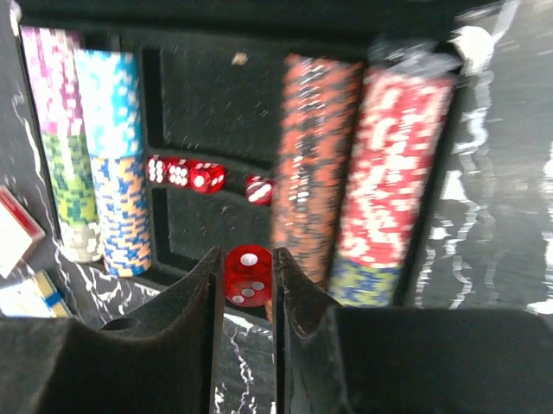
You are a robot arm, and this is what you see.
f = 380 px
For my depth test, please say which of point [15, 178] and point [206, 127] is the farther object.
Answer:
Point [15, 178].
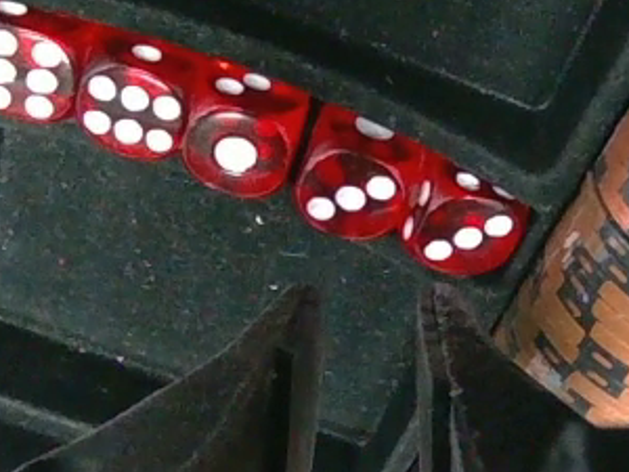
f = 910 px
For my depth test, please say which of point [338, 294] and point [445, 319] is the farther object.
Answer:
Point [338, 294].
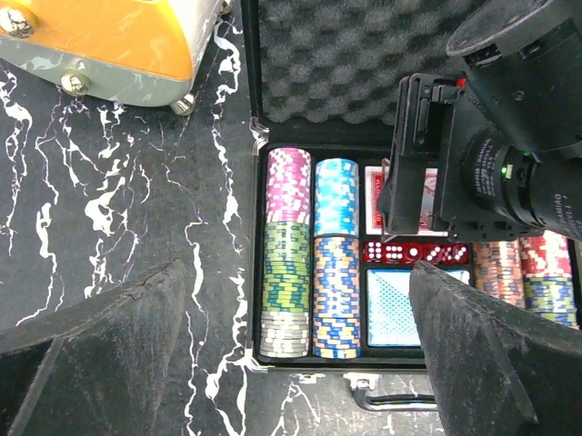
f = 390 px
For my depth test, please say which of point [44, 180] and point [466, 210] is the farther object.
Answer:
Point [44, 180].
